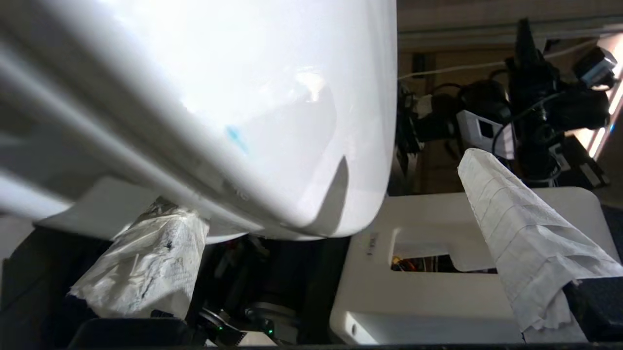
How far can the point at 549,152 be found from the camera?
531mm

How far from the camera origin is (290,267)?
44.7cm

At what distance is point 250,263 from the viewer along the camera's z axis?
0.594 meters

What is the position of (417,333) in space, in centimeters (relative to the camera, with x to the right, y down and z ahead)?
(11.5, 16.4, 33.2)

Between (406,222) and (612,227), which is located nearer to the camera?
(612,227)

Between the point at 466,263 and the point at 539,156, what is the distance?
281 millimetres

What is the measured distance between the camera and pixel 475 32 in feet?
3.038

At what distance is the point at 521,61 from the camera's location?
48.1cm

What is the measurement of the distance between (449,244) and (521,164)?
0.291 m

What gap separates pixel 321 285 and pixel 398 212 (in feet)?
0.432

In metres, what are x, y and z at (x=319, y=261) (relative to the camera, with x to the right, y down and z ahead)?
(0.012, 0.103, 0.399)

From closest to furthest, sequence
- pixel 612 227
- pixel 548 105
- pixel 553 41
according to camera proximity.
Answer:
pixel 612 227, pixel 548 105, pixel 553 41

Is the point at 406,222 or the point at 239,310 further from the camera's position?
the point at 239,310

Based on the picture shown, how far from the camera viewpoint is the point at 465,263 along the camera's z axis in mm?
400

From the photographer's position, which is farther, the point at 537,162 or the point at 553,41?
the point at 553,41

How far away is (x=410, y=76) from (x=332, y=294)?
957 mm

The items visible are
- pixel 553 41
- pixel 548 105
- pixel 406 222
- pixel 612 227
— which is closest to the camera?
pixel 612 227

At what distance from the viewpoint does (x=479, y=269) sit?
0.406 metres

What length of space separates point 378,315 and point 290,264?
16.0 cm

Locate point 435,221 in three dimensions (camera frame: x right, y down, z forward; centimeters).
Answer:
(15.0, 5.0, 37.5)

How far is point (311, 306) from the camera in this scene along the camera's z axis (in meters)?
0.361

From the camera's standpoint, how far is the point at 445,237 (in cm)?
37.7
